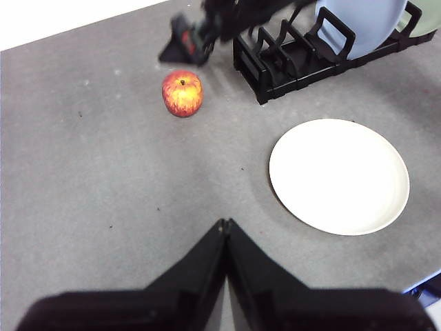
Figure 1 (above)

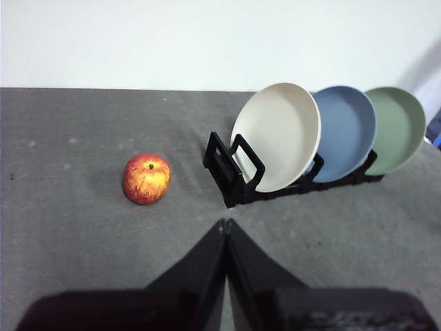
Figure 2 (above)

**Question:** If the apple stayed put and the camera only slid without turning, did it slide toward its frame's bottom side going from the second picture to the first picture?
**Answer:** yes

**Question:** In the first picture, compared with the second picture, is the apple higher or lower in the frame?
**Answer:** higher

